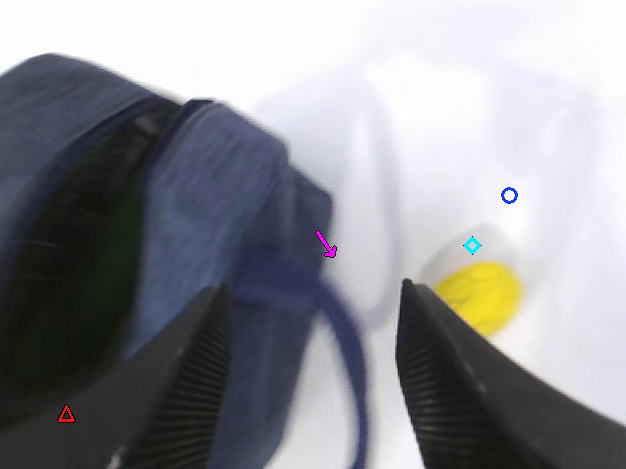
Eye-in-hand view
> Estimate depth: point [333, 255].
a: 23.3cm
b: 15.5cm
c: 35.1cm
c: 35.1cm
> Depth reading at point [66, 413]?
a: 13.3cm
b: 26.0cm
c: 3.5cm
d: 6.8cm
d: 6.8cm
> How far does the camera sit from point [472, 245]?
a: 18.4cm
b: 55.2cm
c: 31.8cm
c: 31.8cm
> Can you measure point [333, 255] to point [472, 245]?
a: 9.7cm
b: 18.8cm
a: 9.7cm
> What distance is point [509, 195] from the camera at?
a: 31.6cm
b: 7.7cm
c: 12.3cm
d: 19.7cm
a: 31.6cm
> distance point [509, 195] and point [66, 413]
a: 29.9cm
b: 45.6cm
a: 29.9cm
